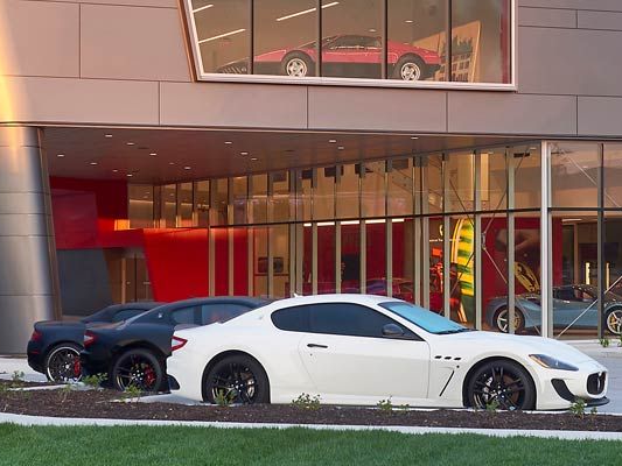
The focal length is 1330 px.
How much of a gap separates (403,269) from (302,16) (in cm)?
872

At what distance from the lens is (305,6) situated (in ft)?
88.0

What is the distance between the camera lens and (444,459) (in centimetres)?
1022

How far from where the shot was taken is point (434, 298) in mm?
32057

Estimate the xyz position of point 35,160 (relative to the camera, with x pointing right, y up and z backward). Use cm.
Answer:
(-538, 143, -2577)

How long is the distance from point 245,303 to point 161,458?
7.59m

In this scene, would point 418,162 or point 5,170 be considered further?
point 418,162

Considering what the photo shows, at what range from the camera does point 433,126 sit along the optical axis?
27.6m

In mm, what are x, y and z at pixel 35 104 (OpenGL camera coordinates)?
(-5301, 2484, -25381)

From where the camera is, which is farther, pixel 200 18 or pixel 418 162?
pixel 418 162

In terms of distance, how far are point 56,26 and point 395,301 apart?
39.3ft

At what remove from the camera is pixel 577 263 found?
1152 inches

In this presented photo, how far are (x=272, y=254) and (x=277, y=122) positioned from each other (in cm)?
1241

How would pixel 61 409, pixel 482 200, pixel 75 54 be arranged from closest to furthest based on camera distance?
pixel 61 409, pixel 75 54, pixel 482 200

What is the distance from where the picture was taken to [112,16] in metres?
25.5

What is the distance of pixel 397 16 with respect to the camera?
27.3 meters

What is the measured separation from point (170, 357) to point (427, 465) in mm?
6221

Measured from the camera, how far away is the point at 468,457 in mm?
10298

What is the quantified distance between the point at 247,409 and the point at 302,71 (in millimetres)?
13902

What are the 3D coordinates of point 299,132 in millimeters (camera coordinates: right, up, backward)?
(-240, 2071, -27286)

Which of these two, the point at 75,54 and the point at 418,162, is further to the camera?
the point at 418,162

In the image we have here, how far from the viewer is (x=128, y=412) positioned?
13659 mm

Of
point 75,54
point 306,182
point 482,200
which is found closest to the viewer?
point 75,54
